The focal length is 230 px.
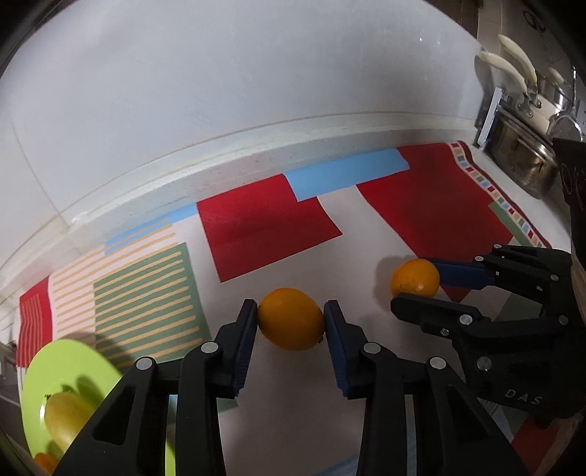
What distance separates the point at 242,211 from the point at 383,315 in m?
0.141

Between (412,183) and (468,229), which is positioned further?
(412,183)

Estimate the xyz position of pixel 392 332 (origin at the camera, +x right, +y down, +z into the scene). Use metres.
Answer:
(0.069, 0.057, 0.134)

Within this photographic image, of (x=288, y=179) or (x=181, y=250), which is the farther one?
(x=288, y=179)

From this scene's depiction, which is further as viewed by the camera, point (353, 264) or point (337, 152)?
point (337, 152)

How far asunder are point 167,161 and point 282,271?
0.141 meters

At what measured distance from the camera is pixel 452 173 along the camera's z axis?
0.806 feet

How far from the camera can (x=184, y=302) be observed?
148 millimetres

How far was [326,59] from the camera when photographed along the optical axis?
156 millimetres

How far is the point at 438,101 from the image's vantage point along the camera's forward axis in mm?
244

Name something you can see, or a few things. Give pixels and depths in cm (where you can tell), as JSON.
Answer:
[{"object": "lime green plate", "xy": [64, 370]}, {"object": "patterned mat", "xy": [271, 220], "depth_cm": 18.9}, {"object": "wall ledge", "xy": [220, 154], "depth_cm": 18.7}, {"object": "yellow-green fruit", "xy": [64, 416]}]

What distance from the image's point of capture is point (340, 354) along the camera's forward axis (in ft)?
0.266

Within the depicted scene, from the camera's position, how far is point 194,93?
0.138m

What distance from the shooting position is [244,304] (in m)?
0.114

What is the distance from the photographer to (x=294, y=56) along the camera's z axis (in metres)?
0.144

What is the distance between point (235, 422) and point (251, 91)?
0.804ft

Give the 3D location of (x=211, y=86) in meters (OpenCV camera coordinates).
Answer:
(-0.064, -0.132, 0.140)

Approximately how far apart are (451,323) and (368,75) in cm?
24.7
